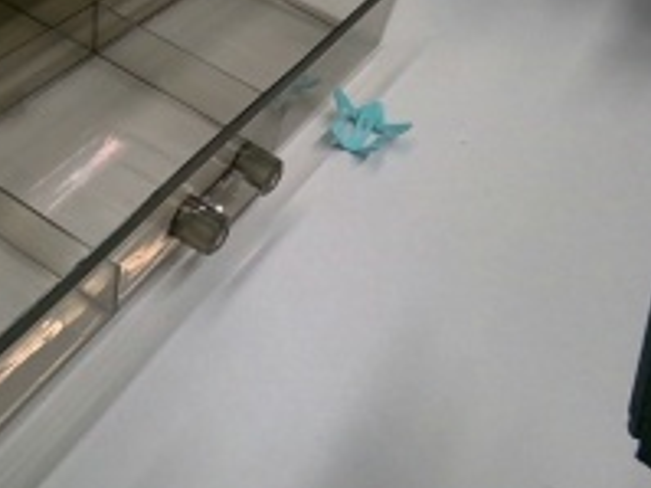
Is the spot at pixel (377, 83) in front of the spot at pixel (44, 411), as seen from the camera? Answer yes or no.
No

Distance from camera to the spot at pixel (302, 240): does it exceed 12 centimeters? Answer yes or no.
Yes

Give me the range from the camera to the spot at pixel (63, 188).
17.5 centimeters

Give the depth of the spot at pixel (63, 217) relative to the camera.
16.9 centimeters

